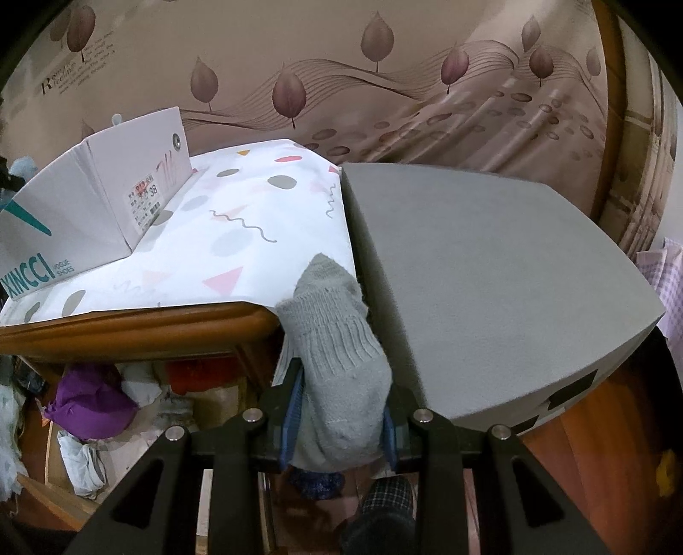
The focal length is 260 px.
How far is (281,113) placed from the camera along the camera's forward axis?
1.211 feet

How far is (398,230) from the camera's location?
0.239m

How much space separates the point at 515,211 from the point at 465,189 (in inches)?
3.16

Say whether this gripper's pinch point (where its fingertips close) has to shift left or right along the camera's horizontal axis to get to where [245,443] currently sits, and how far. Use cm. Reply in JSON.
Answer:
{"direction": "left", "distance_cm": 2.7}

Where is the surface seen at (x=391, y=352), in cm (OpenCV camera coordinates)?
(3.7, 3.9, 17.2)

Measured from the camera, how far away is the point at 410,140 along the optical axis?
36.9 centimetres

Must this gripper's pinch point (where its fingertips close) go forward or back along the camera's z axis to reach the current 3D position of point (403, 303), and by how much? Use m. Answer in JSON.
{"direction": "forward", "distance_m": 0.045}

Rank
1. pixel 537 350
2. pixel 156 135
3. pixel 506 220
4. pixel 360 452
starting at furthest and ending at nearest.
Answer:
1. pixel 506 220
2. pixel 156 135
3. pixel 537 350
4. pixel 360 452

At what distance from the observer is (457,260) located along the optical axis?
20.7cm

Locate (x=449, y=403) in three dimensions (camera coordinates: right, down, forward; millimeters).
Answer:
(60, 58, 122)

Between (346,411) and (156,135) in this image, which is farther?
(156,135)

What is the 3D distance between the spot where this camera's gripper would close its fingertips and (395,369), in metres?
0.053

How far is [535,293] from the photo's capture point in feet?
0.581

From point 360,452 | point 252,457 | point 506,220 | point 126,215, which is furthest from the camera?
point 506,220

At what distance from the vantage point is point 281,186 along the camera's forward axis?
252 mm

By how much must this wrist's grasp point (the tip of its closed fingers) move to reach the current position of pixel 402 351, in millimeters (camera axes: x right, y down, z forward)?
(39, -1, 25)

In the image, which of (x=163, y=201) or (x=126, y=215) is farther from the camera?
(x=163, y=201)

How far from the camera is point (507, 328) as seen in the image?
15.4 cm

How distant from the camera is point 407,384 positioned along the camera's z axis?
14.7 cm

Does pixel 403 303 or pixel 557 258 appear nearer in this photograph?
pixel 403 303

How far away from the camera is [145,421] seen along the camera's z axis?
27.5 centimetres

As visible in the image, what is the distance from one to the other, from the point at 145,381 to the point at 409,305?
366mm

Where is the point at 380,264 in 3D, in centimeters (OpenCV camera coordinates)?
(3.5, -2.3, 20.3)

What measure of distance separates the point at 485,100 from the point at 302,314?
48.9 centimetres

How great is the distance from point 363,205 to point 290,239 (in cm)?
12.2

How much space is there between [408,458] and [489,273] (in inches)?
7.23

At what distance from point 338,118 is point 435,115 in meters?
0.167
